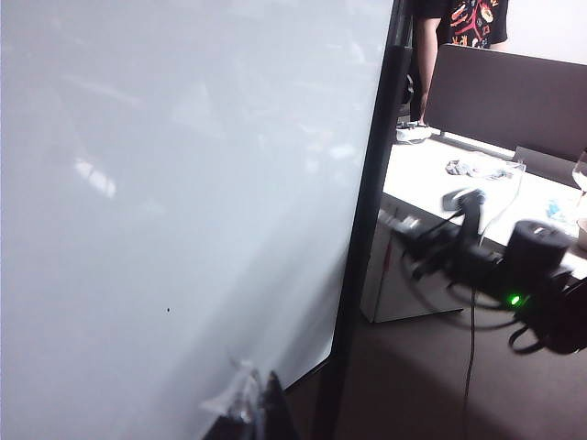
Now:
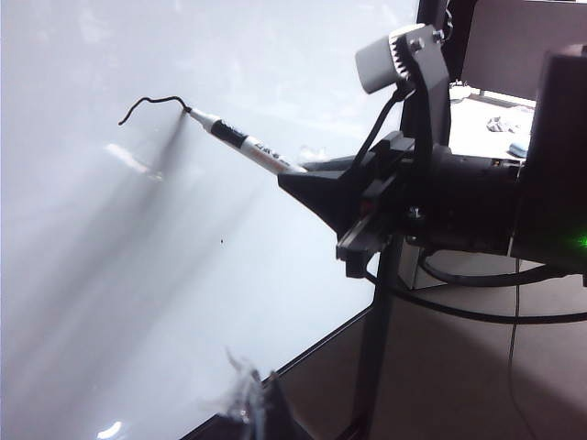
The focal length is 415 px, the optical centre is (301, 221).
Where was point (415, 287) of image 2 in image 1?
[375, 320]
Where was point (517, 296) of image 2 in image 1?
[473, 332]
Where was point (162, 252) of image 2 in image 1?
[103, 326]
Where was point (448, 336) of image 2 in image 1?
[407, 373]
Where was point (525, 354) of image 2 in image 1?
[480, 391]
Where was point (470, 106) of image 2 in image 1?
[431, 148]
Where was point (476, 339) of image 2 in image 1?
[433, 376]
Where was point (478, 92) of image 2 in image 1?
[438, 132]
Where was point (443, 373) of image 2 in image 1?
[401, 411]
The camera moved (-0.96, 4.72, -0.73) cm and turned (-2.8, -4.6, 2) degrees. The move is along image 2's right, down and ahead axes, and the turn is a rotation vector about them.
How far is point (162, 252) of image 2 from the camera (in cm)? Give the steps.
In image 1: (103, 326)
Lens distortion: small
Corrected for the turn = (103, 326) rotated by (2.8, 4.6, -2) degrees = (148, 307)
Parallax in y = 307 - 252 = 55 px
Pixels from centre = 307 - 221 = 86 px
Depth = (focal length * move down - pixels from centre * move ahead) / parallax = (415 * 4.72 - 86 * (-0.73)) / 55 = (1958.8 - (-62.78)) / 55 = 2021.58 / 55 = 36.8 cm
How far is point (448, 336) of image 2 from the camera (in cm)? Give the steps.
In image 1: (407, 373)
Lens distortion: small
Corrected for the turn = (407, 373) rotated by (2.8, 4.6, -2) degrees = (446, 349)
Parallax in y = 349 - 336 = 13 px
Pixels from centre = 349 - 221 = 128 px
Depth = (focal length * move down - pixels from centre * move ahead) / parallax = (415 * 4.72 - 128 * (-0.73)) / 13 = (1958.8 - (-93.44)) / 13 = 2052.24 / 13 = 157.9 cm
